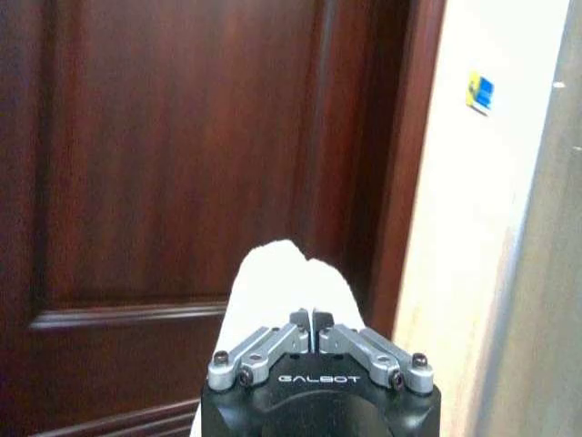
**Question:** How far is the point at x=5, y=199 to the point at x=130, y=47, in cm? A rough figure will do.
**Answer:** 23 cm

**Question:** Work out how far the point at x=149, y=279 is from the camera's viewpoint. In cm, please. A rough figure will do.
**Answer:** 51 cm

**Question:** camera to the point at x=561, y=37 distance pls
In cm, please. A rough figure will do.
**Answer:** 88 cm

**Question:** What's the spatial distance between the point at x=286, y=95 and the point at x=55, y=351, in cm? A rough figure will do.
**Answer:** 50 cm

